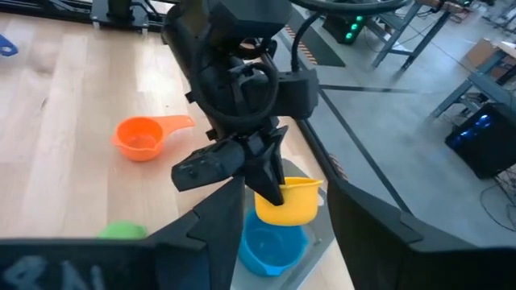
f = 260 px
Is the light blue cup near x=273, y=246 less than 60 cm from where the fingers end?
yes
